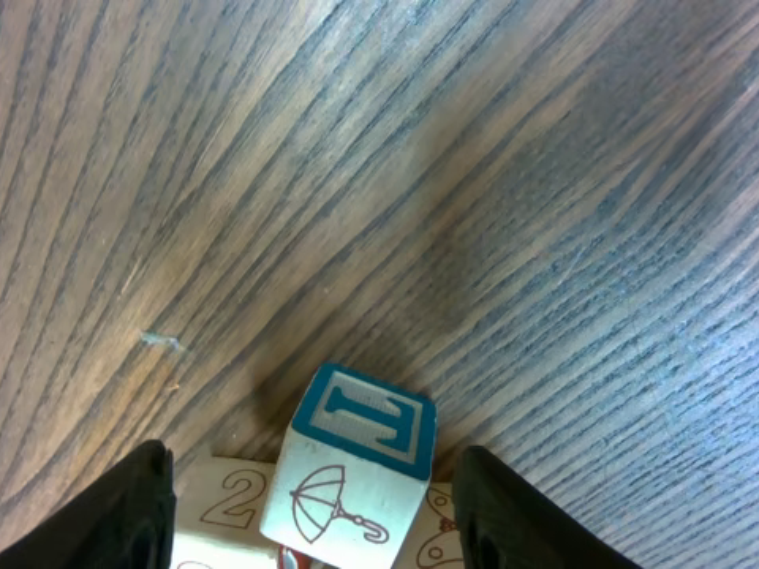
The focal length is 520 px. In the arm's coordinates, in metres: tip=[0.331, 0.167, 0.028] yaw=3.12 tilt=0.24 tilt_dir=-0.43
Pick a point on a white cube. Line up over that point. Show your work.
White cube: at (350, 484)
Where the gripper would land: (334, 444)
Gap right in the picture ≈ 0.003 m
Gap up in the picture ≈ -0.008 m
Picture right, in the arm's axes = (cos(yaw), sin(yaw)) = (cos(3.12), sin(3.12)) = (-1.000, 0.022)
Picture up, in the arm's axes = (-sin(yaw), cos(yaw)) = (-0.022, -1.000)
Move = gap right × picture right + gap up × picture up = 0.003 × (-1.000, 0.022) + (-0.008) × (-0.022, -1.000) = (-0.003, 0.008) m
New position = tip + move = (0.331, 0.167) + (-0.003, 0.008) = (0.328, 0.175) m
Length of the move = √((-0.003)² + 0.008²) = 0.009 m
Already lined up (within 0.02 m)? 0.009 < 0.02, so yes
